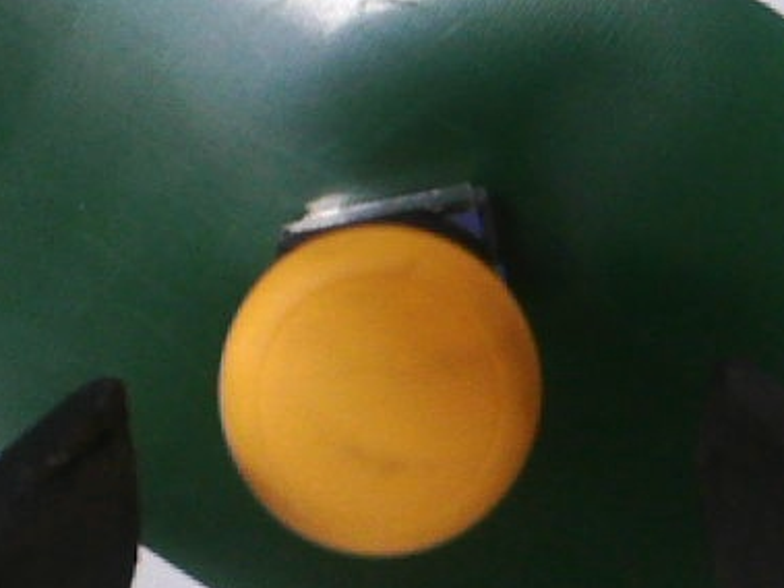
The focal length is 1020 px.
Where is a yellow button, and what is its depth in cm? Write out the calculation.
Location: (379, 371)
Edges: (380, 224), (380, 553)
Apparent size = 553 - 224 = 329 px
Physical size ≈ 4.0 cm
Distance from the camera = focal length × physical size / apparent size = 1020 × 4.0 / 329 = 12.4 cm
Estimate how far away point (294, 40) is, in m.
0.19
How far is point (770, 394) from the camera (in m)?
0.10
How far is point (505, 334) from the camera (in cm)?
12.7
